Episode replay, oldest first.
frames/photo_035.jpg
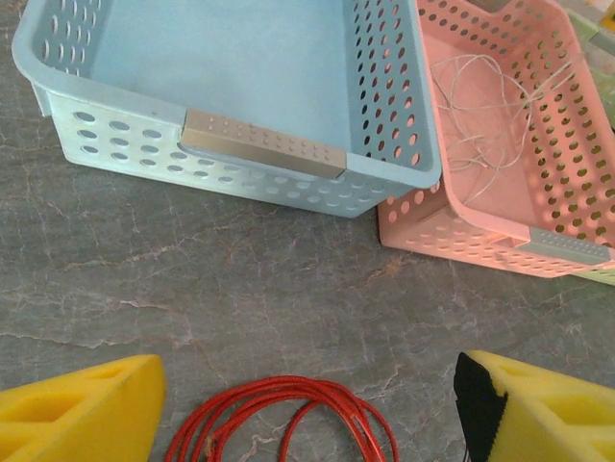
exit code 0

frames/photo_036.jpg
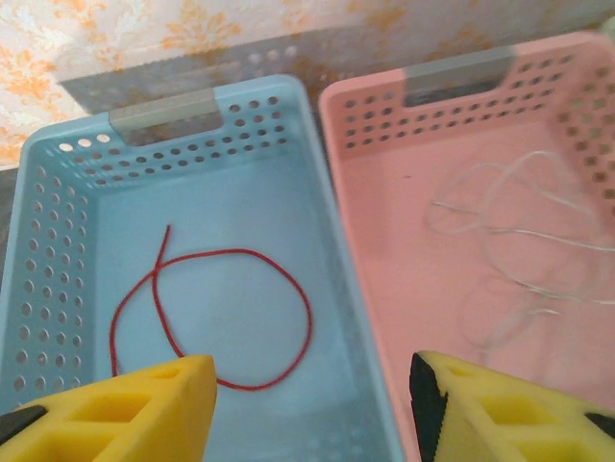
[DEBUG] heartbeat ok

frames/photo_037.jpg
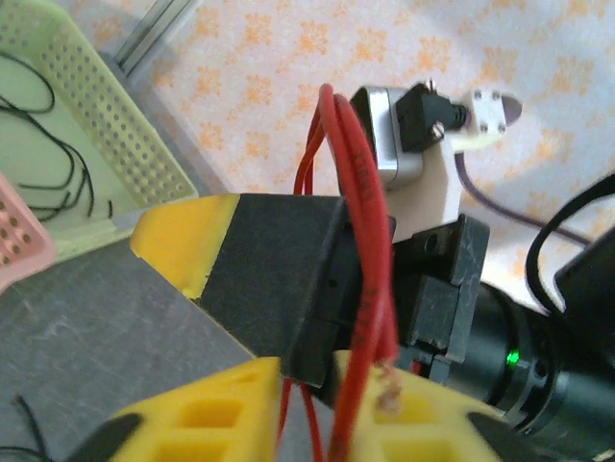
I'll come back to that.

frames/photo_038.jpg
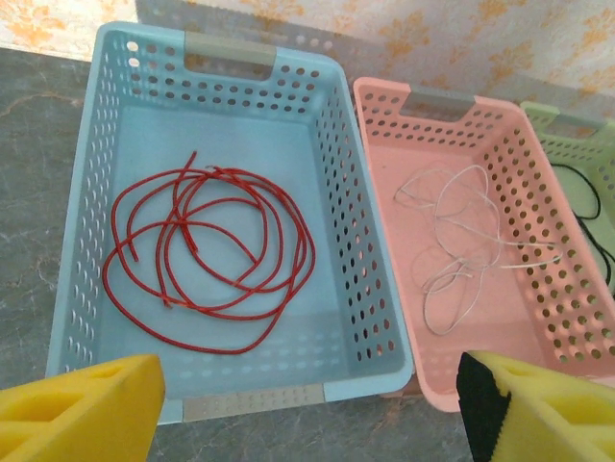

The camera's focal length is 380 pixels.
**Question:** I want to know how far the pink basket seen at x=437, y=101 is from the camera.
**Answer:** 0.392 m

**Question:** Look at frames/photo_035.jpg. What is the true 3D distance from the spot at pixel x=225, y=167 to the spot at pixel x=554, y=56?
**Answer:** 0.388 m

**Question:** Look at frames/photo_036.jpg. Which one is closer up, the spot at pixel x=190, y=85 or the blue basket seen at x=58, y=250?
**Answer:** The blue basket seen at x=58, y=250

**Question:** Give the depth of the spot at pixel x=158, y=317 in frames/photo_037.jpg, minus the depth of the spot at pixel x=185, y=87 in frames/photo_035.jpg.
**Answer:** 0.158 m

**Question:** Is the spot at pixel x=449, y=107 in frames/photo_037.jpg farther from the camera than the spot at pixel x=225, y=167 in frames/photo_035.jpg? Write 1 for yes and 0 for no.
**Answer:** 0

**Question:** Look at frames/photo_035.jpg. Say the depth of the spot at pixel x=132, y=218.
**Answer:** 0.218 m

